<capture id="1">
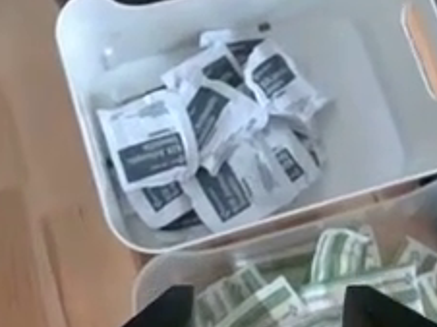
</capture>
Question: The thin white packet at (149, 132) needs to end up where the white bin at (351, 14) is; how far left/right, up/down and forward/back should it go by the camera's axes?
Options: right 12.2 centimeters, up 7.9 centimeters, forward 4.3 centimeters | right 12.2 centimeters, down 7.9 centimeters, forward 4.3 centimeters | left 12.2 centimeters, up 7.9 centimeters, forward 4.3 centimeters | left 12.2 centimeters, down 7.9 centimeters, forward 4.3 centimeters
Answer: right 12.2 centimeters, up 7.9 centimeters, forward 4.3 centimeters

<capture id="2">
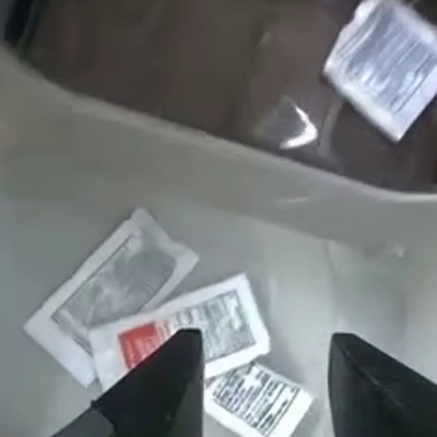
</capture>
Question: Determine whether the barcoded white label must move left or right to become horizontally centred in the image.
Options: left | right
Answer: left

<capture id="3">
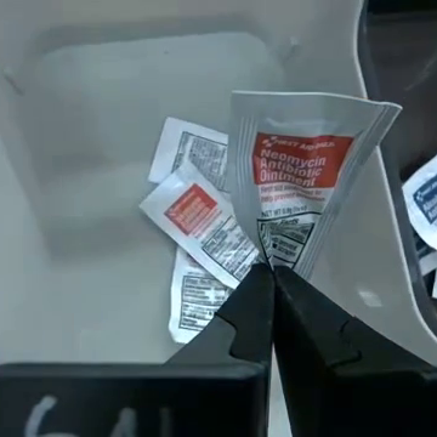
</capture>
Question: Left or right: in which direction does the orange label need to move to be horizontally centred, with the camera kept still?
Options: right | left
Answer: left

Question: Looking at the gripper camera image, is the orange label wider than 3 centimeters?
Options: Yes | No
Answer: No

